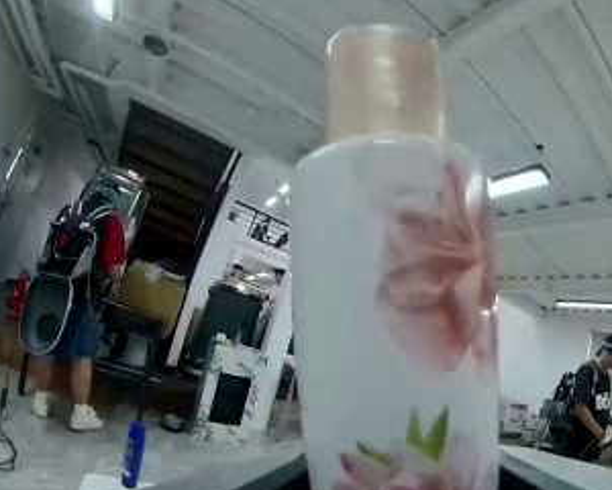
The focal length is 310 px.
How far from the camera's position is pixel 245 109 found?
3.158m

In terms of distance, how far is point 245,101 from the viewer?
9.842ft

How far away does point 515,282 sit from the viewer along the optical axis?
4314mm

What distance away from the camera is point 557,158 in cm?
186.1

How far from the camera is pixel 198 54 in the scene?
2.578m

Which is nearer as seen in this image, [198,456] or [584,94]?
[584,94]

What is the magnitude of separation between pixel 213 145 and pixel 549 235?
4098 millimetres

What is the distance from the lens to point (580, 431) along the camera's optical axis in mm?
1251

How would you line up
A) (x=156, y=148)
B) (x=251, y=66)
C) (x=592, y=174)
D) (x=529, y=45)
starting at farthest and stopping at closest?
(x=156, y=148) > (x=251, y=66) > (x=592, y=174) > (x=529, y=45)

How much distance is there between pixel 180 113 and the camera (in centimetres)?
306.5

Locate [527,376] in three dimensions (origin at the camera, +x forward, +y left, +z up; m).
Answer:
(4.146, -3.841, -2.307)

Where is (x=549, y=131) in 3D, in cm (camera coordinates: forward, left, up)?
(170.9, -163.7, 89.8)

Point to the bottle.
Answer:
(388, 378)

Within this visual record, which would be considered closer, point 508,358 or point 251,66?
point 251,66

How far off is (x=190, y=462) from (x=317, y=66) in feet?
9.647

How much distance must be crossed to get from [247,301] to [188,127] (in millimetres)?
2058

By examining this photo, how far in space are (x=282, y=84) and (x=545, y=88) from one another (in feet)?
6.579

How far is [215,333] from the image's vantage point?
125.50 inches
